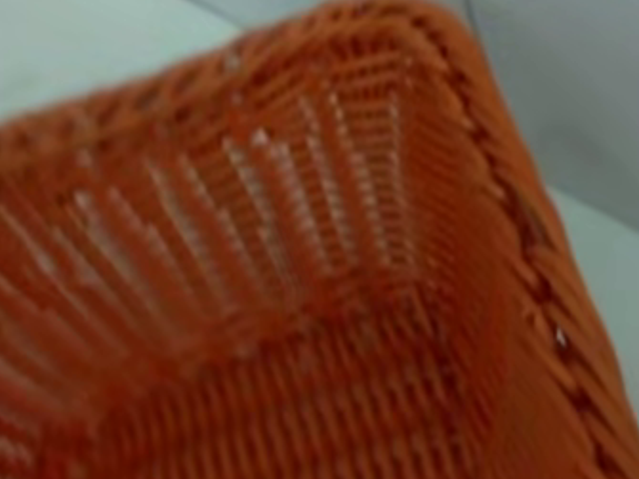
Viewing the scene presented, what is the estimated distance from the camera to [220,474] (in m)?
0.361

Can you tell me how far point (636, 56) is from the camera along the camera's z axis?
0.290m

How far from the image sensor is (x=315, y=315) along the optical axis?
382 mm

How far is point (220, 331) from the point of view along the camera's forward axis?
384 mm

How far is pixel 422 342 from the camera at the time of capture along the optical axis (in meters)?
0.366

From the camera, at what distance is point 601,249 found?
0.358m

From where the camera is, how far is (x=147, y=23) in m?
0.506
